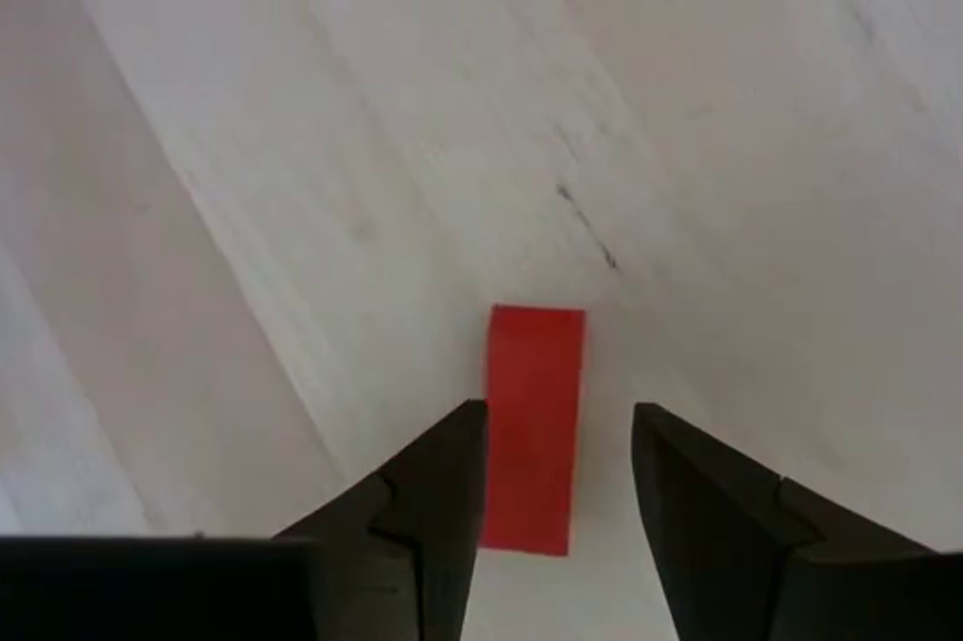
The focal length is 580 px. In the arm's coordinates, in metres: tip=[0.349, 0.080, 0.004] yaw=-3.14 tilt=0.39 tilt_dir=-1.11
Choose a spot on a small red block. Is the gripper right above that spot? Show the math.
Small red block: at (533, 424)
Spot straight below the gripper: (560, 421)
Gap right in the image ~ -0.005 m
Gap up in the image ~ -0.001 m
Image right, in the arm's axes = (cos(yaw), sin(yaw)) = (cos(-3.14), sin(-3.14)) = (-1.000, -0.002)
Image up, in the arm's axes = (-sin(yaw), cos(yaw)) = (0.002, -1.000)
Move = gap right * image right + gap up * image up = -0.005 * (-1.000, -0.002) + (-0.001) * (0.002, -1.000) = (0.005, 0.001) m
Target = tip + move = (0.349, 0.080) + (0.005, 0.001) = (0.354, 0.081) m
Distance to move = sqrt(0.005**2 + 0.001**2) = 0.005 m
Lined up (within 0.02 m)? 0.005 < 0.02, so yes
